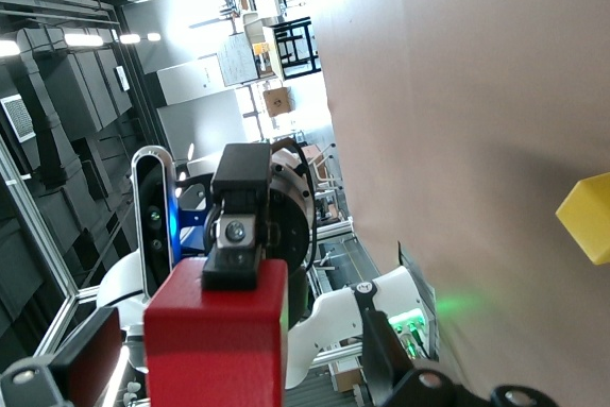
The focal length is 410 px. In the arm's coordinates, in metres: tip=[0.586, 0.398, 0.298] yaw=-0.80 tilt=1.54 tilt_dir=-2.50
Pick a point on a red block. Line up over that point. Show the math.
Red block: at (218, 349)
Spot straight below the gripper: (245, 319)
Error right in the picture ≈ 0.009 m, ignoring height (the point only appears left of the landing spot because of the viewpoint)
Error up in the picture ≈ -0.001 m
Picture right, in the arm's axes = (cos(yaw), sin(yaw)) = (cos(-0.80), sin(-0.80)) = (0.697, -0.717)
Picture up, in the arm's axes = (-sin(yaw), cos(yaw)) = (0.717, 0.697)
Move = error right · picture right + error up · picture up = 0.009 · (0.697, -0.717) + (-0.001) · (0.717, 0.697) = (0.006, -0.007) m
New position = tip + move = (0.586, 0.398) + (0.006, -0.007) = (0.592, 0.391) m
Distance to move = √(0.006² + (-0.007)²) = 0.009 m
Lined up already (within 0.02 m)? 0.009 < 0.02, so yes
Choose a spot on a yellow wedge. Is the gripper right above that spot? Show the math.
Yellow wedge: at (588, 216)
Spot straight below the gripper: (245, 319)
Error right in the picture ≈ 0.037 m
Error up in the picture ≈ -0.133 m, ignoring height (the point only appears above the landing spot because of the viewpoint)
Picture right, in the arm's axes = (cos(yaw), sin(yaw)) = (cos(-0.80), sin(-0.80)) = (0.697, -0.717)
Picture up, in the arm's axes = (-sin(yaw), cos(yaw)) = (0.717, 0.697)
Move = error right · picture right + error up · picture up = 0.037 · (0.697, -0.717) + (-0.133) · (0.717, 0.697) = (-0.070, -0.119) m
New position = tip + move = (0.586, 0.398) + (-0.070, -0.119) = (0.516, 0.279) m
Distance to move = √((-0.070)² + (-0.119)²) = 0.138 m
Lined up (within 0.02 m)? 0.138 ≥ 0.02, so no
